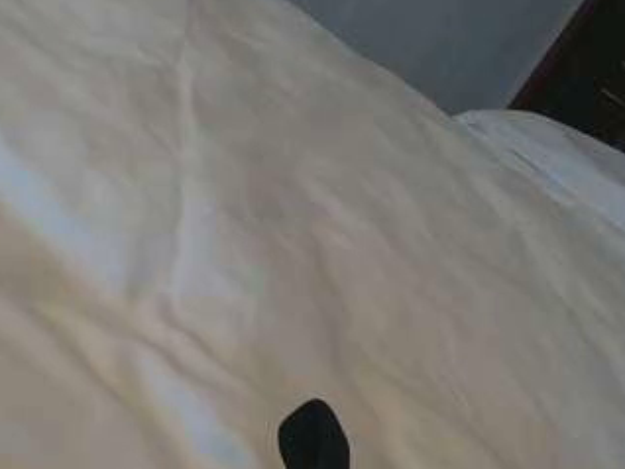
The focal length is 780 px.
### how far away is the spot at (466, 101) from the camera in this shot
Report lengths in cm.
About 370.7 centimetres

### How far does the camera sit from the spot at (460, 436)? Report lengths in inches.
About 14.4 inches

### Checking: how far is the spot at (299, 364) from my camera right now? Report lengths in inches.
About 12.9 inches

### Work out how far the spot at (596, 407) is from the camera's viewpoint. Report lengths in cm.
About 51.9 centimetres

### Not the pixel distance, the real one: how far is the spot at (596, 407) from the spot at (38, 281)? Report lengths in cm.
About 39.1 centimetres

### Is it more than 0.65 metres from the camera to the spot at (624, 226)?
Yes

